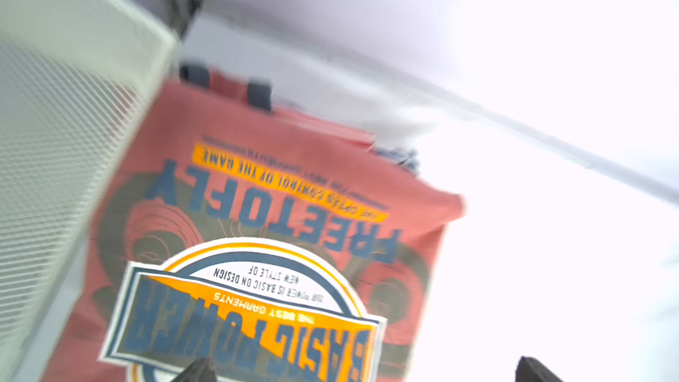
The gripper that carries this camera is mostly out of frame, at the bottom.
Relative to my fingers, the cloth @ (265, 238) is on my left.
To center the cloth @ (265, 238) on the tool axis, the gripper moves 7.3 centimeters left and 2.9 centimeters down.
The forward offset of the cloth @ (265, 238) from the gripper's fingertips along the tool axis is 12.3 centimeters.
